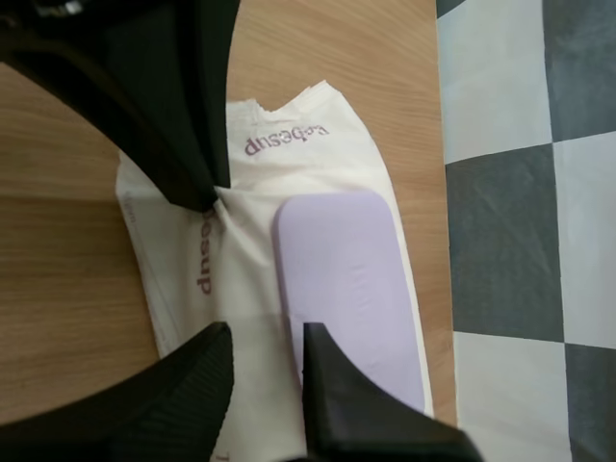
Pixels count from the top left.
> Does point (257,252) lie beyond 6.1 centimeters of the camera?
yep
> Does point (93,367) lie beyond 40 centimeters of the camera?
nope
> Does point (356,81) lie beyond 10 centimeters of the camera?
yep
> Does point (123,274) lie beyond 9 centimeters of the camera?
yep
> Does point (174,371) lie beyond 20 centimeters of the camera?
nope
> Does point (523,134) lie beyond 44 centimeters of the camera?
nope
